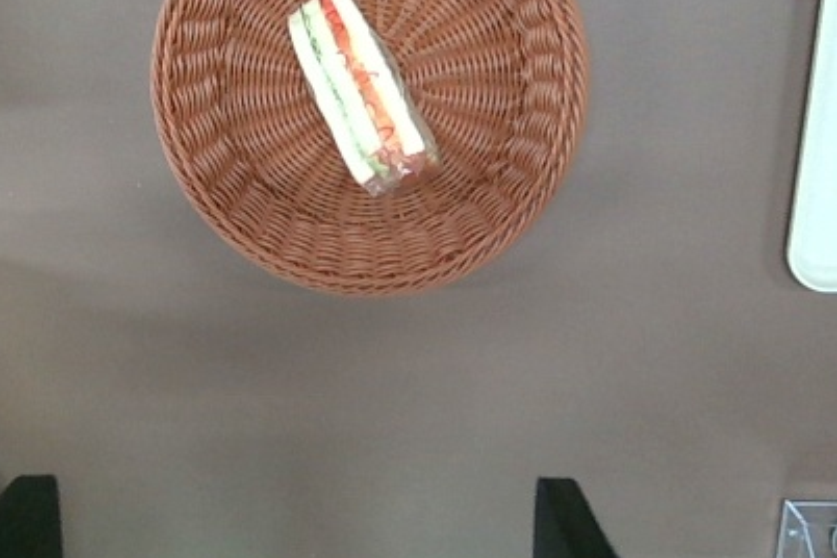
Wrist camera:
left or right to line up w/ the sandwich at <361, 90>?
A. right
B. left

A. right

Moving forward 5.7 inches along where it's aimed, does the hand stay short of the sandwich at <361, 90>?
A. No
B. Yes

B. Yes

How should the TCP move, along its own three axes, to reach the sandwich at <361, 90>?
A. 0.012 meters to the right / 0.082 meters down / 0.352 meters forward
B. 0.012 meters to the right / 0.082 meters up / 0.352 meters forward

B. 0.012 meters to the right / 0.082 meters up / 0.352 meters forward

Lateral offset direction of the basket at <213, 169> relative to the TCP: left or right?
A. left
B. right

A. left

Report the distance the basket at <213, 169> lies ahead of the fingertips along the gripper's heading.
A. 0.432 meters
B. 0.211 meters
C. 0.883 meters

A. 0.432 meters

